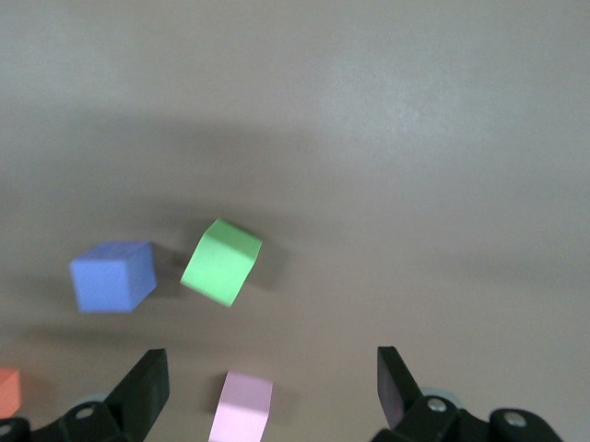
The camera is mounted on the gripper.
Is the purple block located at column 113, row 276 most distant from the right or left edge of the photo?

right

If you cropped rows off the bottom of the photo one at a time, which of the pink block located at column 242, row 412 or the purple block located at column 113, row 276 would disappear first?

the pink block

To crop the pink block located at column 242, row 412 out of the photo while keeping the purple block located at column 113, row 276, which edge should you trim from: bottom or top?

bottom

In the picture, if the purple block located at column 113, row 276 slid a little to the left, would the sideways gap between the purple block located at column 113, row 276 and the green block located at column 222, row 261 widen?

yes

